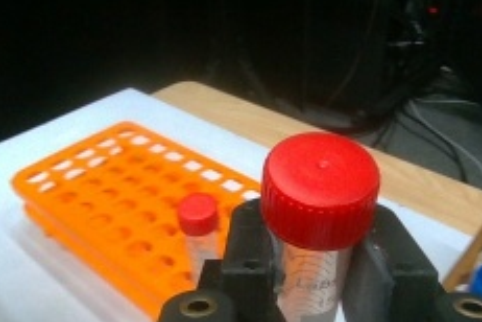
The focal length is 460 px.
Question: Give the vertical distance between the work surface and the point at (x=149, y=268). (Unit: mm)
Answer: 46 mm

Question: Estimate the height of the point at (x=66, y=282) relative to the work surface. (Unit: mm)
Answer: 0 mm

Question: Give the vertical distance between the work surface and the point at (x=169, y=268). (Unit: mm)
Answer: 46 mm

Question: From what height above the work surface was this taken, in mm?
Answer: 256 mm

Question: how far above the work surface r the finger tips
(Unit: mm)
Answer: 179 mm

